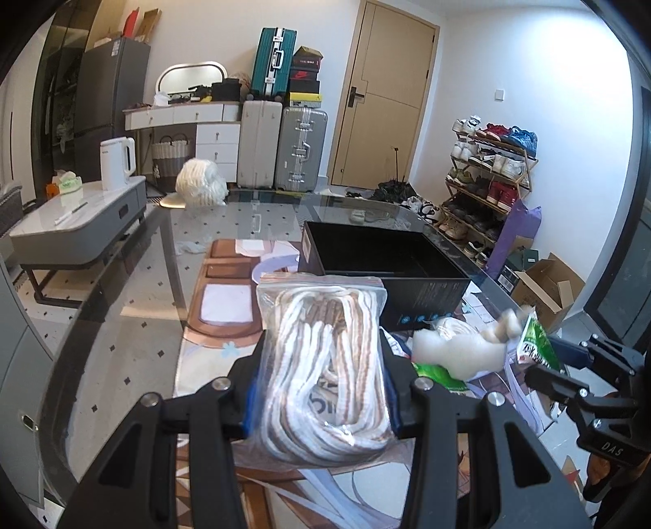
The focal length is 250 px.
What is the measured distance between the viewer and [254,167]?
1.81 m

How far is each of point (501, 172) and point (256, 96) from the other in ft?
5.89

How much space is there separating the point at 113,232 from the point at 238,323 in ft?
2.92

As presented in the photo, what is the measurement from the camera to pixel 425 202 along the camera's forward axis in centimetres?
214.6

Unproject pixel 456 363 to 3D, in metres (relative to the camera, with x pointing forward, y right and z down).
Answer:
(0.193, 0.120, 0.090)

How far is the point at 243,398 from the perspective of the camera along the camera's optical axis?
7.2 centimetres

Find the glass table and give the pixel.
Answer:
(134,294)

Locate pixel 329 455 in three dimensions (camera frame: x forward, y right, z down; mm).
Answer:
(67, 1, 65)

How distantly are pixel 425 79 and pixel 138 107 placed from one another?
275.0 cm

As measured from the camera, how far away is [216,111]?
4.869ft

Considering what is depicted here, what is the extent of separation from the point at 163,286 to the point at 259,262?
138mm

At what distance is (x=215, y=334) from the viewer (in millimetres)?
222

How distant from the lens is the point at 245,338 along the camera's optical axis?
0.23 metres

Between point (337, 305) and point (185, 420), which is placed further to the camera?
point (337, 305)

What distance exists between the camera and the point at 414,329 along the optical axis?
0.914 feet

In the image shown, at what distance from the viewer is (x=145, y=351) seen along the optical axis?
184 mm

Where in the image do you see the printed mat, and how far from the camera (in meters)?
(211, 355), 0.200 meters

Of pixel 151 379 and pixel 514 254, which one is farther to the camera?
pixel 514 254

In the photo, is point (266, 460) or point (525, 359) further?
point (525, 359)

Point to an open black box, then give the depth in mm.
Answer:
[387, 261], 360 mm
